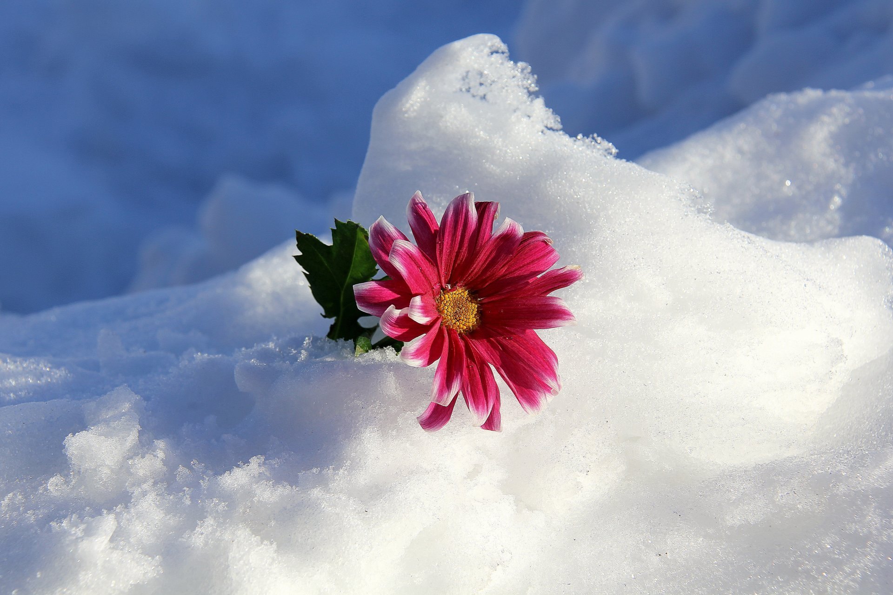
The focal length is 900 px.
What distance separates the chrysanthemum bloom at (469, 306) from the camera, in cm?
It's 29.7 cm away.
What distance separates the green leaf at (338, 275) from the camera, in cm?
It's 32.0 cm away.
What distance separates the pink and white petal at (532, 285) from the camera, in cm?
It's 29.5 cm away.
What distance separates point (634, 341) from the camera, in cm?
It's 32.6 cm away.
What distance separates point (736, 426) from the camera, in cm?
It's 32.4 cm away.
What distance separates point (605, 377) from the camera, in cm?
It's 31.8 cm away.
